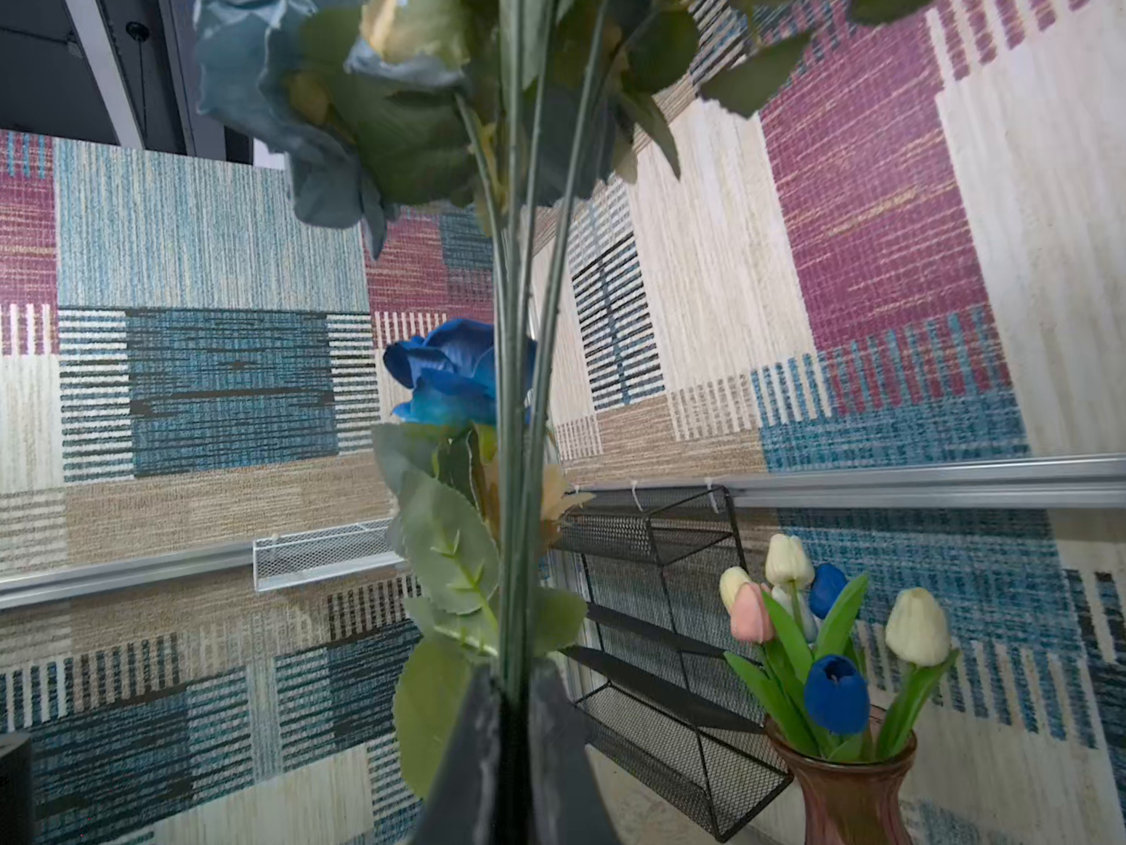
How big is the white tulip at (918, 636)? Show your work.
Physical span ≈ 4.2 cm
Endpoints: (909, 661), (933, 597)
Span in pixels = √((933 - 909)² + (661 - 597)²) = 68 px
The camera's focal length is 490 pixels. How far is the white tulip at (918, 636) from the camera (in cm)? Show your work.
Distance = focal length · physical span / span in pixels = 490 · 4.2 / 68 = 30.3 cm
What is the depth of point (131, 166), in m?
0.685
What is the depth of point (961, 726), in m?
0.419
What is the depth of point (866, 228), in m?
0.436
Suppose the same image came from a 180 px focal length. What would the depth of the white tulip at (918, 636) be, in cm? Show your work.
Distance = focal length · physical span / span in pixels = 180 · 4.2 / 68 = 11.1 cm
